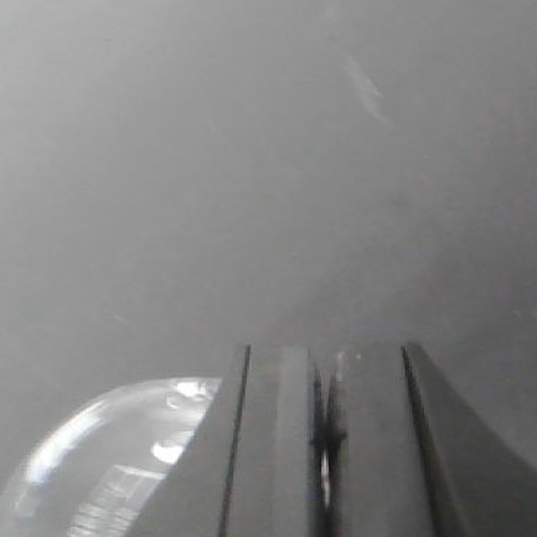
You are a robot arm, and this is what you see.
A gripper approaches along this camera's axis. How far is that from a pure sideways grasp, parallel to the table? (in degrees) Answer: 54
